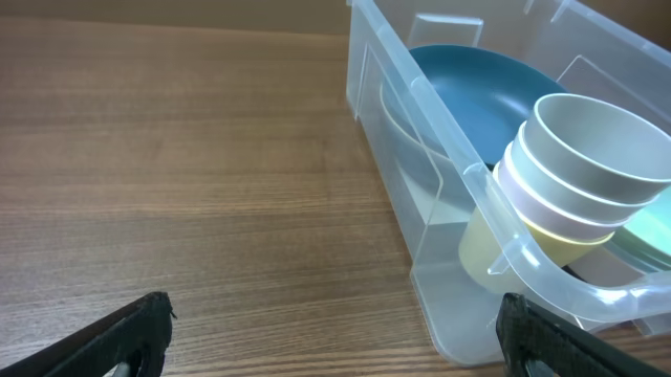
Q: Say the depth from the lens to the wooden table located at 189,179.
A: The depth is 31.3 cm.
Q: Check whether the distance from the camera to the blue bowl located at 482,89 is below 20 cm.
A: no
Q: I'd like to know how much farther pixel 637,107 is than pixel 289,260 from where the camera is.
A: About 6.2 cm further away.
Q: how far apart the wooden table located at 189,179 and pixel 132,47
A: Estimated: 28.4 cm.
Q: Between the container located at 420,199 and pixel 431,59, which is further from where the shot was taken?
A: Pixel 431,59 is further away.
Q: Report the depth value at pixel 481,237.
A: 17.6 cm from the camera.
